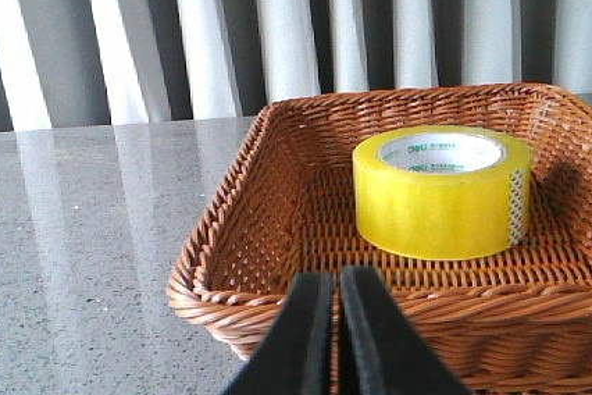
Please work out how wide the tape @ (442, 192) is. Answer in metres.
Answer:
The estimated width of the tape @ (442, 192) is 0.105 metres.
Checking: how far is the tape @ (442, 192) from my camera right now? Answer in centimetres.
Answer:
From where the picture was taken, the tape @ (442, 192) is about 38.5 centimetres away.
